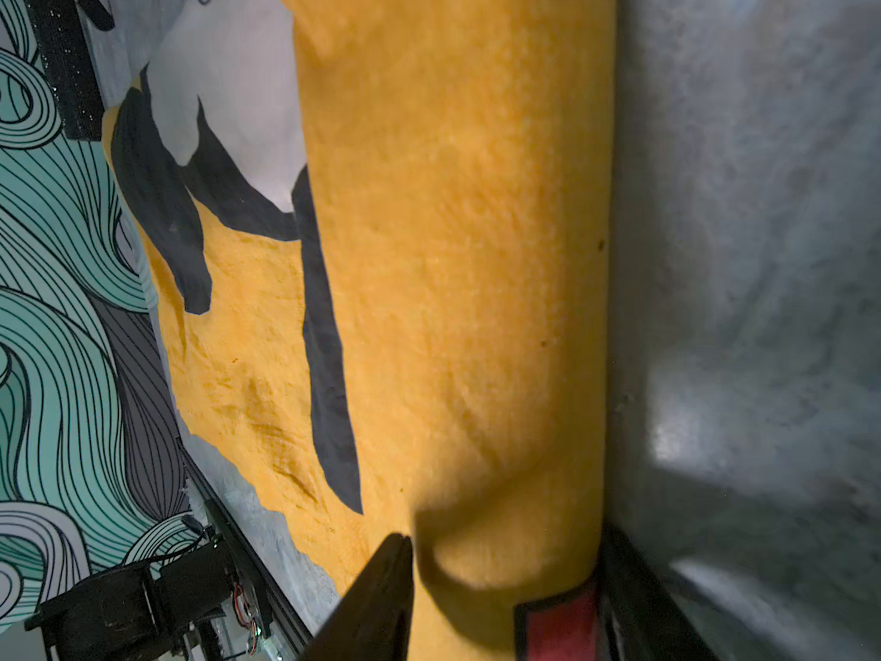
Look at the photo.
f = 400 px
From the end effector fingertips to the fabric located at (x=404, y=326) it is 5 cm.
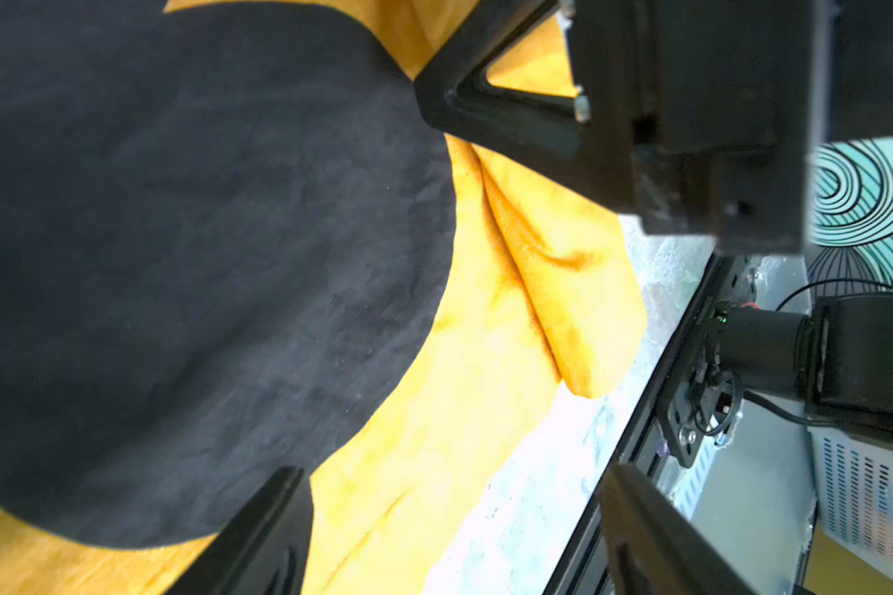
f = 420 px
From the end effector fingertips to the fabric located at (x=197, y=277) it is 9 cm.
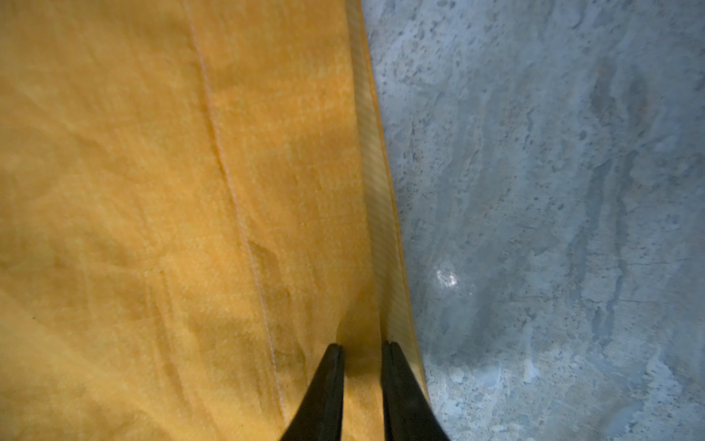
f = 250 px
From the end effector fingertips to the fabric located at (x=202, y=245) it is 7 cm.
